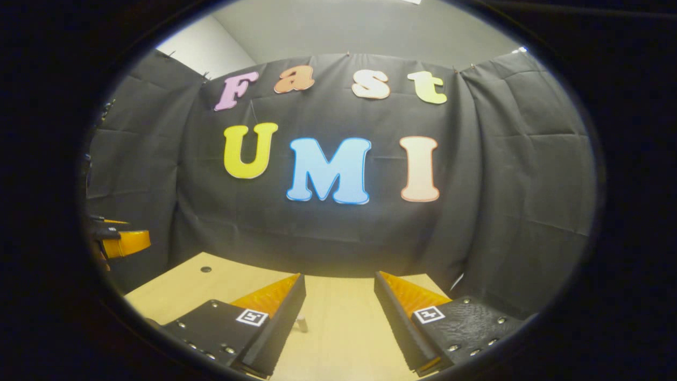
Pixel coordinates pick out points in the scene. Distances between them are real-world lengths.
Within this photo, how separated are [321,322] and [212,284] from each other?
436 millimetres

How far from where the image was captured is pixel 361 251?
69.4 cm

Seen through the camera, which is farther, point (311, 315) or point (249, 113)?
point (249, 113)

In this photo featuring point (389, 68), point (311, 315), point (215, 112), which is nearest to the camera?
point (311, 315)

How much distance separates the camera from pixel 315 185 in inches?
28.63

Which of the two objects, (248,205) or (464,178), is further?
(248,205)

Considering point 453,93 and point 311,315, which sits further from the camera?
point 453,93

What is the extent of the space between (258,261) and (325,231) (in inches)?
16.15

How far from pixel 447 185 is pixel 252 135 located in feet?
3.234

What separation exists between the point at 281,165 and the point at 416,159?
596 mm

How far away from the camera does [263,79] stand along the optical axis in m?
0.783

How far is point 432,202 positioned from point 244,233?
0.906 meters

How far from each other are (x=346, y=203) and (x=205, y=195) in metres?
0.797

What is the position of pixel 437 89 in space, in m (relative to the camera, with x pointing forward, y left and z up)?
(0.656, -0.527, 0.617)

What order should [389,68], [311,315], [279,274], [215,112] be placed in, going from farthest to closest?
[215,112], [389,68], [279,274], [311,315]

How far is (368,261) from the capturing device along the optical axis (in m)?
0.689

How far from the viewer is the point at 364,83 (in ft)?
2.344

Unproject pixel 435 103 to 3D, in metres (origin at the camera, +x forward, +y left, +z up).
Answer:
(0.665, -0.487, 0.502)

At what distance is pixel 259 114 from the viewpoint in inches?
30.42

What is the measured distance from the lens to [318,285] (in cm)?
59.2

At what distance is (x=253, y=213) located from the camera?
2.464ft

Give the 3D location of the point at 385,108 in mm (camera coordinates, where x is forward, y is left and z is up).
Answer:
(703, -216, 433)

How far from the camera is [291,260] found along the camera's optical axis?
2.356 feet
